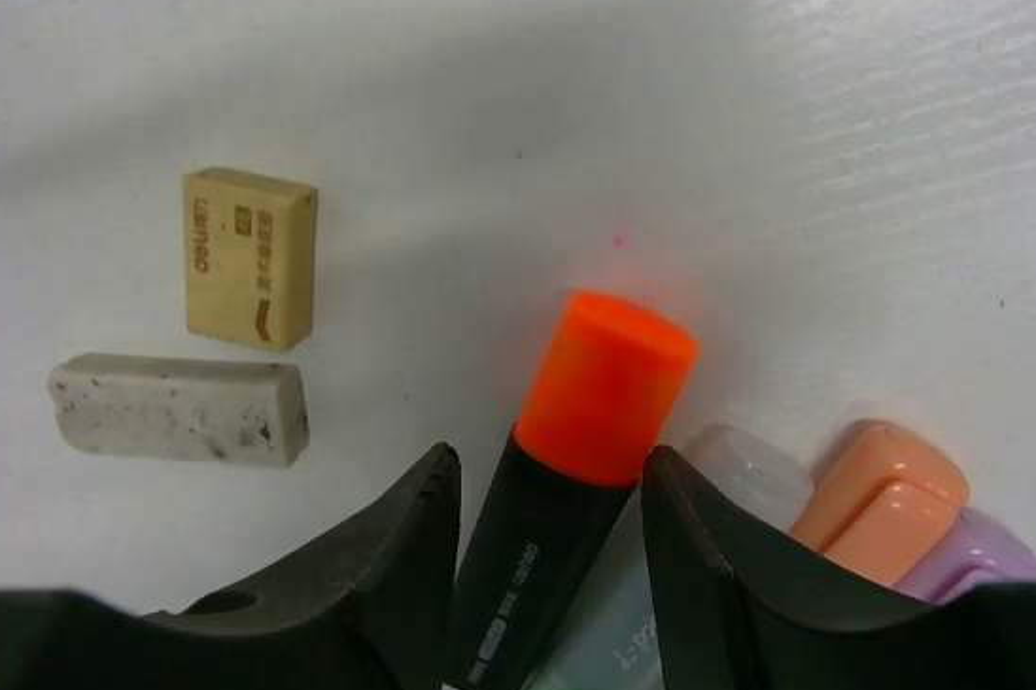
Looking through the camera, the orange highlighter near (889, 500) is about 13.6 centimetres away.
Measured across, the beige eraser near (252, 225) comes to 2.3 centimetres.
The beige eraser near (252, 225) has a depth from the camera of 13.5 centimetres.
